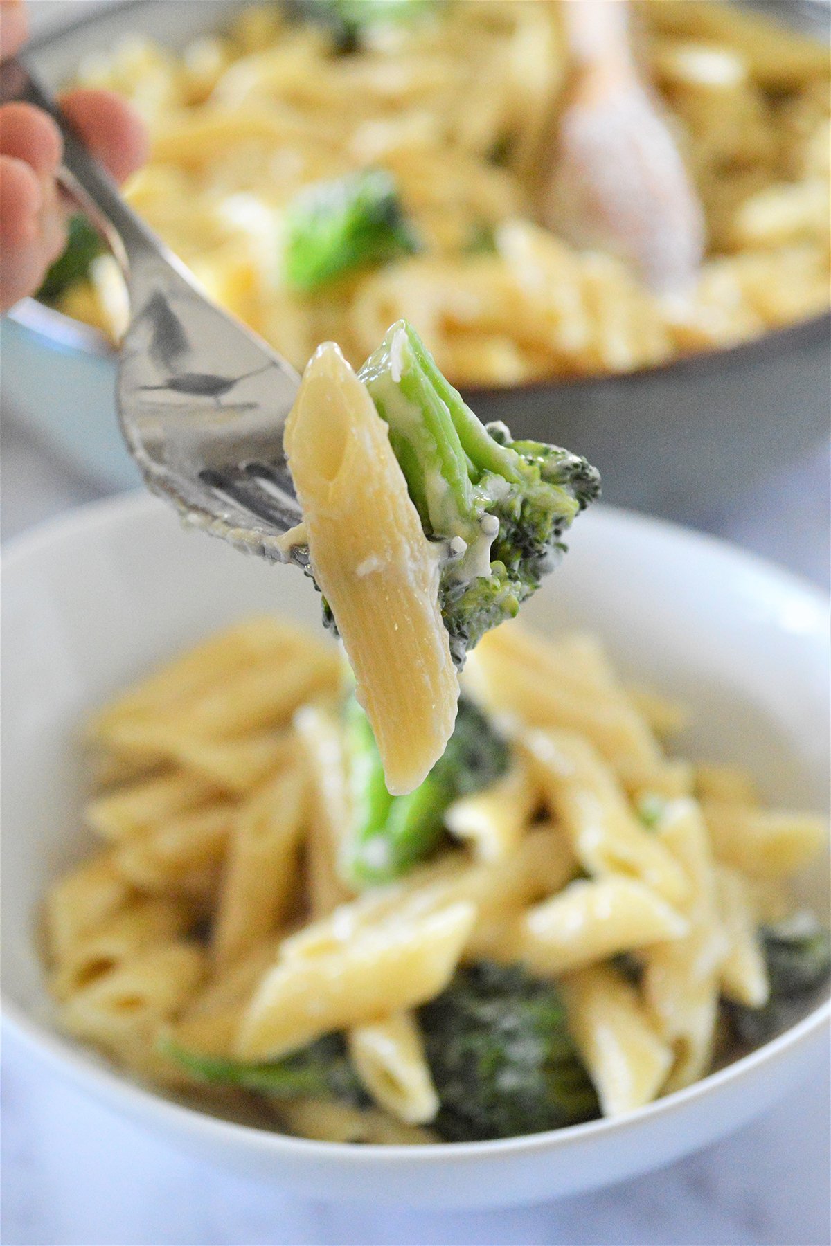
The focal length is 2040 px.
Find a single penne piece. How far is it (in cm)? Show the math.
Location: (372, 567)
Opposite edges: (319, 350), (424, 777)
Size in pixels = sqrt((424 - 319)^2 + (777 - 350)^2) = 440 px
True size: about 4.8 cm
Distance from the camera = focal length * true size / size in pixels = 2040 * 4.8 / 440 = 22.3 cm
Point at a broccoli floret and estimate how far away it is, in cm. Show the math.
Location: (474, 490)
Opposite edges: (394, 325), (526, 597)
Size in pixels = sqrt((526 - 394)^2 + (597 - 325)^2) = 302 px
True size: about 3.4 cm
Distance from the camera = focal length * true size / size in pixels = 2040 * 3.4 / 302 = 23.0 cm
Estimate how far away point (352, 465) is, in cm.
21.5
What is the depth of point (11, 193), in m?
0.277
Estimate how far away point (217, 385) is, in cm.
27.8
